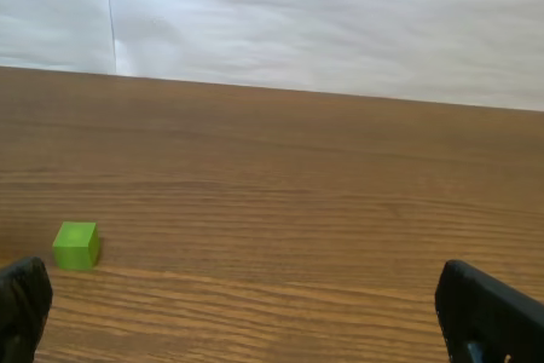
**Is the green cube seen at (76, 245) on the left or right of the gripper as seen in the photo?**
Left.

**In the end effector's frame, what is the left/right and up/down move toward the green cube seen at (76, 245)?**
Left by 12.8 cm, down by 12.5 cm.

